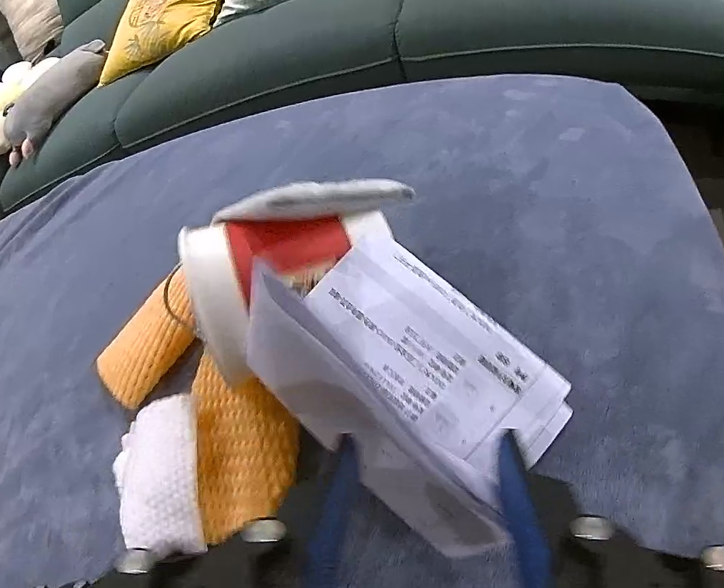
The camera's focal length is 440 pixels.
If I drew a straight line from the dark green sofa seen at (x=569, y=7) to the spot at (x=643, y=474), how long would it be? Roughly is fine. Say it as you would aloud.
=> seventy-nine centimetres
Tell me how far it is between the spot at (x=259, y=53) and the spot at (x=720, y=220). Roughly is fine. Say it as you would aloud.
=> one hundred centimetres
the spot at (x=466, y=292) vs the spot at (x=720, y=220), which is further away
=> the spot at (x=720, y=220)
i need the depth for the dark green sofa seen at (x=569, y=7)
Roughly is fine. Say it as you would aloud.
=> sixty centimetres
